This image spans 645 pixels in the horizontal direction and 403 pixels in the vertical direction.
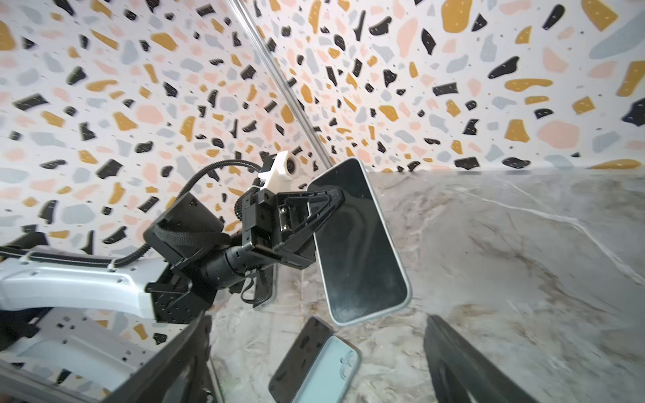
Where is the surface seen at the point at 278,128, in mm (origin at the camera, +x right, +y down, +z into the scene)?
(-152, -258, 880)

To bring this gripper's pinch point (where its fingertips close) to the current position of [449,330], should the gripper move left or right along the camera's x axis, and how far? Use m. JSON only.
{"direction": "right", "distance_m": 0.048}

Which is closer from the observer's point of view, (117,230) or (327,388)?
(327,388)

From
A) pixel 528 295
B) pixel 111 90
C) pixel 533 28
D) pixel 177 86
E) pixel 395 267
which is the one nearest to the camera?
pixel 395 267

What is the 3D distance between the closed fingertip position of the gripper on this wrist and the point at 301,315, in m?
0.482

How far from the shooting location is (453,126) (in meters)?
0.562

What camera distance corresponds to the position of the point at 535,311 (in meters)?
0.312

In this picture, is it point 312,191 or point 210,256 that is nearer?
point 312,191

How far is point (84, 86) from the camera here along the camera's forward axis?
584mm

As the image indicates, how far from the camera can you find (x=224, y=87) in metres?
0.765

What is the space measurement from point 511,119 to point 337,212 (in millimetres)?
481

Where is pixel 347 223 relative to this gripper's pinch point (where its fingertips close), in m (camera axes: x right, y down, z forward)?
(0.031, -0.028, 0.131)

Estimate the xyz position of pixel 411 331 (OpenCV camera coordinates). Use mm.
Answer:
(156, 208, 379)

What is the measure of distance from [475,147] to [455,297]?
14.28 inches

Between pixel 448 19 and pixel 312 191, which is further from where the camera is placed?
pixel 448 19

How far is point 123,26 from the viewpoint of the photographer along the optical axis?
619 mm

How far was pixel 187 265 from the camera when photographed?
0.273 meters

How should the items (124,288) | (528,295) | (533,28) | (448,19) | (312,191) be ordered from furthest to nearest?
1. (448,19)
2. (533,28)
3. (528,295)
4. (124,288)
5. (312,191)

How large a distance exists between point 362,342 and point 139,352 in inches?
15.59

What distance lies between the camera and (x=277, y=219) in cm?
25.2

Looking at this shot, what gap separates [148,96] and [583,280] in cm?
100.1

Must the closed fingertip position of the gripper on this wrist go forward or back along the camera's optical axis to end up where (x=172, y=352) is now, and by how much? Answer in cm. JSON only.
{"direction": "back", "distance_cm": 2.2}

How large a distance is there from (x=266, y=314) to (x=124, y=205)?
1.616ft

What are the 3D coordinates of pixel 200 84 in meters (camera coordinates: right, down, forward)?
(-0.379, -0.346, 0.727)

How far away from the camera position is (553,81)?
15.60 inches

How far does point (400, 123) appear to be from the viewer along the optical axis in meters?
0.656

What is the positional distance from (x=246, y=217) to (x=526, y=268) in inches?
16.88
